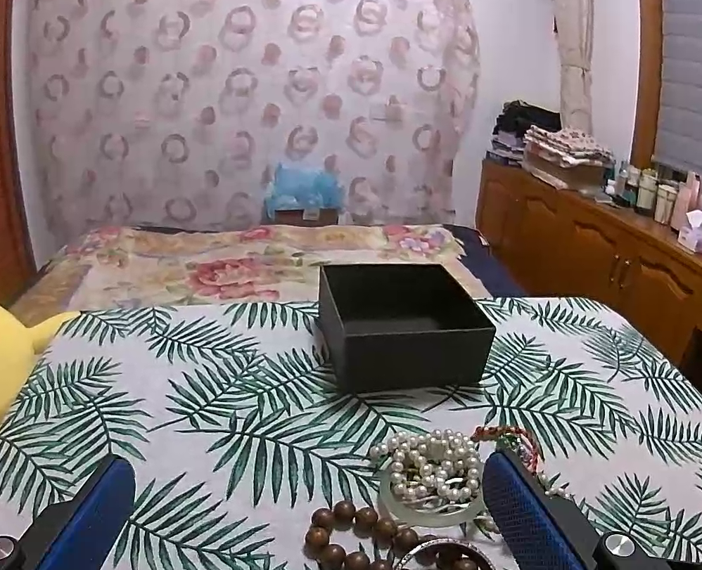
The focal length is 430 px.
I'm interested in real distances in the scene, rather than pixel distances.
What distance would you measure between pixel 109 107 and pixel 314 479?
2.16 m

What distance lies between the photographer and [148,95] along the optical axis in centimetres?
180.4

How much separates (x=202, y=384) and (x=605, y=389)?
1.236 feet

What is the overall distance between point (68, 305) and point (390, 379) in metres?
0.90

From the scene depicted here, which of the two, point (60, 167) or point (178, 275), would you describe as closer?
point (178, 275)

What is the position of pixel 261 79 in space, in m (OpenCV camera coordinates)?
(-0.411, -1.017, 1.916)

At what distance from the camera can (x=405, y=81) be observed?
2038mm

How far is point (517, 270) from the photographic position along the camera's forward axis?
2.04 meters

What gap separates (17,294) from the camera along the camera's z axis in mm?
928

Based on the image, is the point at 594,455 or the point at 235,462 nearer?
the point at 235,462

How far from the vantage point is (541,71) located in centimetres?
209.3

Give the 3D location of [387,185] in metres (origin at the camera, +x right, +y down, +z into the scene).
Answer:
(0.198, -0.523, 2.241)

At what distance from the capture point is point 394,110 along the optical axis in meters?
2.10

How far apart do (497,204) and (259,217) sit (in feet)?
4.12

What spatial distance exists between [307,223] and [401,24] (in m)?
1.16

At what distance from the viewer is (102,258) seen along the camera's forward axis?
3.921ft

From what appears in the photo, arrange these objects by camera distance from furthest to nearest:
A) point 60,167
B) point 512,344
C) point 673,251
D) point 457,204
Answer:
point 457,204 > point 60,167 > point 673,251 > point 512,344

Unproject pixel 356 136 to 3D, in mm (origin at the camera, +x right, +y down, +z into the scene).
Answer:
(41, -762, 2133)

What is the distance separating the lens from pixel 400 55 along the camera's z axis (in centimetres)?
198.0

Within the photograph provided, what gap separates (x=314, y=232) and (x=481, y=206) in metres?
1.25

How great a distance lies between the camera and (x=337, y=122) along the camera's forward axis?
2093mm

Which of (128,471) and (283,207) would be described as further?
(283,207)

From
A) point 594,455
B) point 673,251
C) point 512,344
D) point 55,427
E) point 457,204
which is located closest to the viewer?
point 55,427
